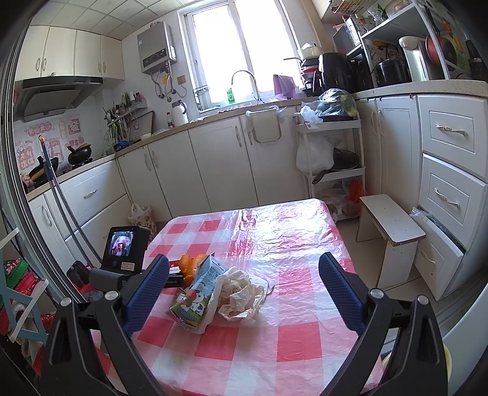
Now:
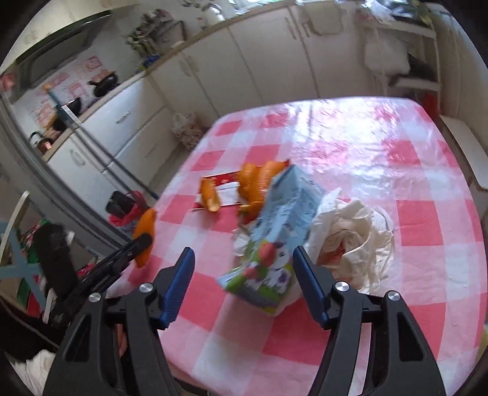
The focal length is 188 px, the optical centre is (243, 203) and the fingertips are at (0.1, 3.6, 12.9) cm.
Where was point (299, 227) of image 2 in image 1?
[209, 285]
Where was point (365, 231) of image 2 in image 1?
[245, 285]
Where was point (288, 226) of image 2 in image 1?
[202, 283]
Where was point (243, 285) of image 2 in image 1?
[179, 307]
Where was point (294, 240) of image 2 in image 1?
[206, 290]
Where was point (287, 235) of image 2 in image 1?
[202, 287]
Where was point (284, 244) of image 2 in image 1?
[200, 291]
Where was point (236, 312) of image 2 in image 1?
[178, 335]
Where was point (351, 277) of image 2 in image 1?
[236, 307]
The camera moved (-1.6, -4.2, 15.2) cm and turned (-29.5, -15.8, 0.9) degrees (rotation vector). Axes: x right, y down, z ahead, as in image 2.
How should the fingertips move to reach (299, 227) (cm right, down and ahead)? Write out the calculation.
Same point in image 1: (209, 285)
Lens distortion: too large to triangulate
Depth ≈ 13.8 cm
Right of the camera = (x − centre x) × depth / focal length = (299 − 243) × 13.8 / 188 = 4.1 cm
Down from the camera = (y − centre y) × depth / focal length = (227 − 203) × 13.8 / 188 = 1.8 cm
From the fingertips = (right, down, depth) − fingertips = (4.1, 1.8, 13.8) − (0.1, 3.6, 12.9) = (4.0, -1.8, 0.9) cm
Is that point where the fingertips would close? maybe
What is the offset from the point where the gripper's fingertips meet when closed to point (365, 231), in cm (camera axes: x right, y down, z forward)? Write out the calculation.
Same point in image 1: (245, 285)
Lens distortion: too large to triangulate
Depth ≈ 12.3 cm
Right of the camera ≈ 9.5 cm
Down from the camera ≈ 2.1 cm
From the fingertips = (right, down, depth) − fingertips = (9.5, 2.1, 12.3) − (0.1, 3.6, 12.9) = (9.4, -1.5, -0.6) cm
Is that point where the fingertips would close? no
